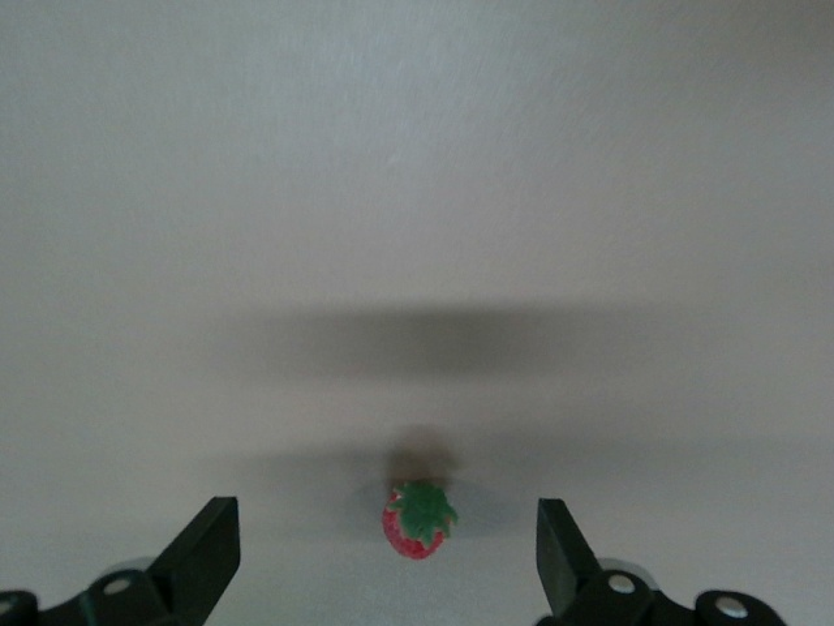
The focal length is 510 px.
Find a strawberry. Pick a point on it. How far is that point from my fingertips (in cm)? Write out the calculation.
Where the fingertips would meet: at (389, 509), depth ≈ 16.4 cm
Strawberry: at (418, 515), depth ≈ 20.9 cm
Forward = object depth - fingertip depth = 20.9 - 16.4 = 4.5 cm
Right of the fingertips ≈ 0.9 cm
Down from the fingertips ≈ 1.9 cm
Straight-line distance = √(forward² + right² + down²) = √(4.5² + 0.9² + 1.9²) = 5.0 cm
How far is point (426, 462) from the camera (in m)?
0.23
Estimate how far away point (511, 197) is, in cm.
20.0
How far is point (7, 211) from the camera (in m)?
0.20
